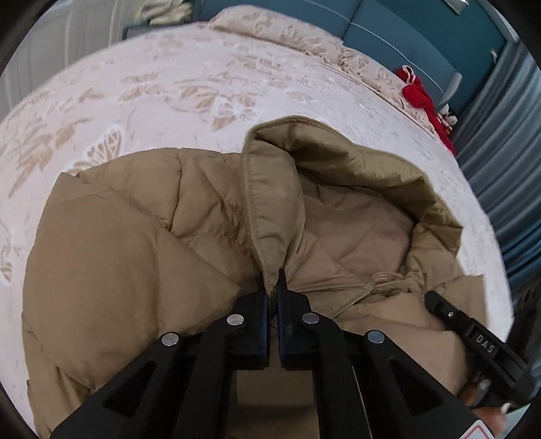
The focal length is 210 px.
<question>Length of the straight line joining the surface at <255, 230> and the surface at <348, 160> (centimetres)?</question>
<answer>about 9.5 centimetres</answer>
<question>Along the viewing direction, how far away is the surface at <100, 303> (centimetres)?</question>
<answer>about 7.0 centimetres</answer>
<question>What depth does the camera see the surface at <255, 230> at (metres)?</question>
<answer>about 0.105 metres</answer>
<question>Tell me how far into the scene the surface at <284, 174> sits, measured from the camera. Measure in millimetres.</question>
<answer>about 124 millimetres</answer>
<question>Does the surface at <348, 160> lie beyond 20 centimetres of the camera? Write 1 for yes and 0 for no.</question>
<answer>0</answer>
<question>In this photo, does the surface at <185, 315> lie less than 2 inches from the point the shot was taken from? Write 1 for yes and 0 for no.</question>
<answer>0</answer>
